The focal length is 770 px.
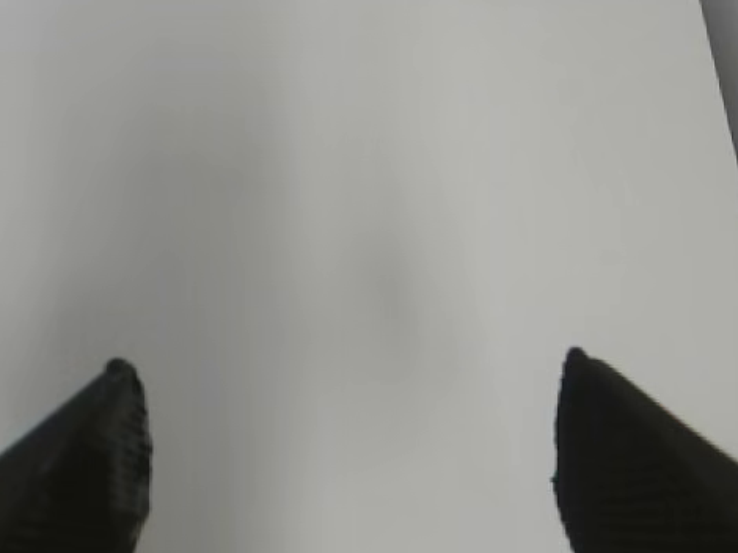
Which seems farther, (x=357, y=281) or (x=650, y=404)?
(x=357, y=281)

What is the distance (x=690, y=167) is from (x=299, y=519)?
7.90 inches

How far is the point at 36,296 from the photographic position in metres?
0.23

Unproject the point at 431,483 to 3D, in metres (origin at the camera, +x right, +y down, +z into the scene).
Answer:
(0.020, 0.066, 0.248)

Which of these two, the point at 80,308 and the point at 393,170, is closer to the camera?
the point at 80,308

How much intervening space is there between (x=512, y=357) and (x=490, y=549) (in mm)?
62

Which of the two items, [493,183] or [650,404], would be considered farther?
[493,183]

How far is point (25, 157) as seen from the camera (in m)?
0.23

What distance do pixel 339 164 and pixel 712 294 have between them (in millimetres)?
150

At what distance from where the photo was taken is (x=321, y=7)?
27.6cm

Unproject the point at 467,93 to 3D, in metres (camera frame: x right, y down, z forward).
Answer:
(0.036, -0.068, 0.285)

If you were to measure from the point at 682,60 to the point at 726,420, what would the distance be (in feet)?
0.47

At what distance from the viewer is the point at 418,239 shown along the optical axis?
0.871 feet

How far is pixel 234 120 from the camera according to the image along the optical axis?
25.7cm

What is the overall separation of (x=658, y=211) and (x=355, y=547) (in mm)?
168

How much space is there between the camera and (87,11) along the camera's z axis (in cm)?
25.1

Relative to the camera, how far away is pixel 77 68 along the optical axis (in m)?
0.25

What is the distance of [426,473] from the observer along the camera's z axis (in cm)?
24.9

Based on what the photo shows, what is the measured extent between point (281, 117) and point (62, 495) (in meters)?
0.19

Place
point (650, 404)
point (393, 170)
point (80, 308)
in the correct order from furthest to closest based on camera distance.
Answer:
point (393, 170)
point (80, 308)
point (650, 404)

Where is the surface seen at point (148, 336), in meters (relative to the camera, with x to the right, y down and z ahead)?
(-0.067, 0.018, 0.233)

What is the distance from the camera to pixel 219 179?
250 mm

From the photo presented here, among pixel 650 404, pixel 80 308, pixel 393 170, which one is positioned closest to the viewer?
pixel 650 404
